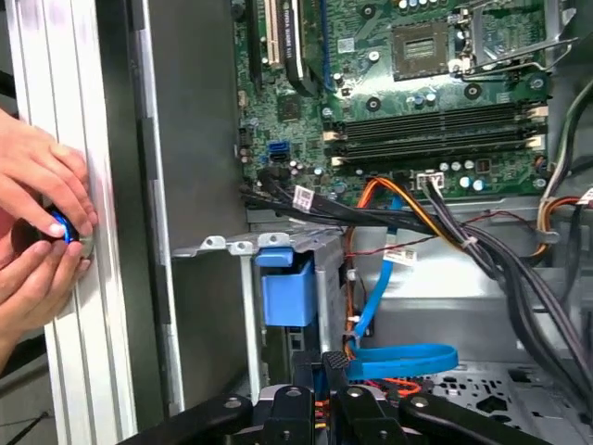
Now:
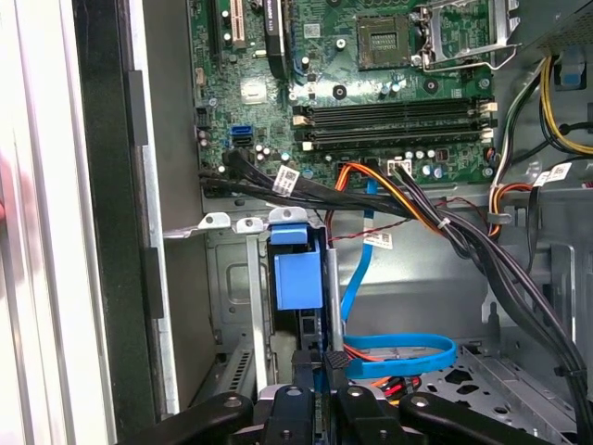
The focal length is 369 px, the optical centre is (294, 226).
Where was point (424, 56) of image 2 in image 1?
[465, 60]
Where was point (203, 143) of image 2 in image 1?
[243, 160]
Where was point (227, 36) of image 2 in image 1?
[264, 60]
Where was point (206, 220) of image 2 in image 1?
[206, 242]
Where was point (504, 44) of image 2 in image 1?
[556, 41]
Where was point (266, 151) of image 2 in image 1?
[299, 166]
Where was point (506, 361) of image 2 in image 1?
[557, 394]
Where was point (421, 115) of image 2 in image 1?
[459, 124]
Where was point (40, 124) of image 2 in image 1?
hidden
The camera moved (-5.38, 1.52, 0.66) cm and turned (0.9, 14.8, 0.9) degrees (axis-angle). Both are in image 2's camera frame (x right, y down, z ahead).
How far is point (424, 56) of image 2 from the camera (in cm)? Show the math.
Same point in image 1: (465, 60)
Lens distortion: small
With the camera's turn undone = (465, 60) rotated by (-0.9, -14.8, -0.9) degrees = (356, 78)
Parallax in x = 356 - 424 = -68 px
Pixels from centre = 356 - 294 = 62 px
Depth = (focal length · move right - pixels from centre · move ahead) / parallax = (369 · (-5.38) - 62 · 0.66) / (-68) = (-1985.22 - 40.92) / (-68) = -2026.14 / (-68) = 29.8 cm
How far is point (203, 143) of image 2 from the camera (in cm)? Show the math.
Same point in image 1: (243, 160)
Lens distortion: small
With the camera's turn undone = (243, 160) rotated by (-0.9, -14.8, -0.9) degrees = (139, 163)
Parallax in x = 139 - 203 = -64 px
Pixels from centre = 139 - 294 = -155 px
Depth = (focal length · move right - pixels from centre · move ahead) / parallax = (369 · (-5.38) - (-155) · 0.66) / (-64) = (-1985.22 - (-102.3)) / (-64) = -1882.92 / (-64) = 29.4 cm
